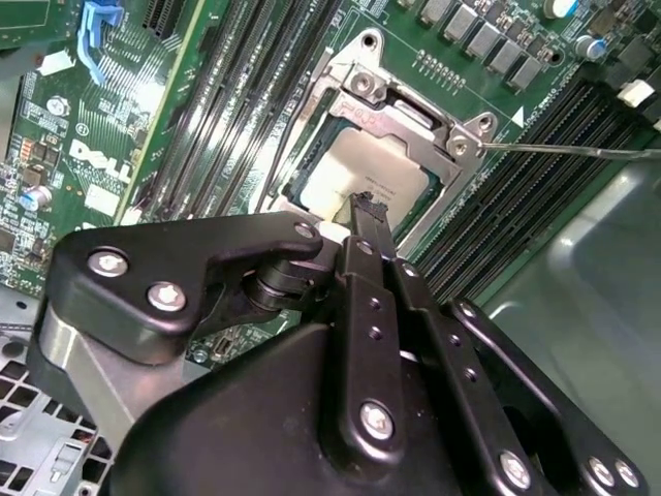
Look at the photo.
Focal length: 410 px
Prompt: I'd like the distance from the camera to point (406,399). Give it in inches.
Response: 3.2 inches.

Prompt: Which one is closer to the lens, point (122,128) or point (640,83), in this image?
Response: Point (640,83).

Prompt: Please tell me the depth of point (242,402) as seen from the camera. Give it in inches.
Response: 2.5 inches.

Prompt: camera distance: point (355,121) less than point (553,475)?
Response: No.

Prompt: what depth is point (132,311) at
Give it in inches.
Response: 2.6 inches.

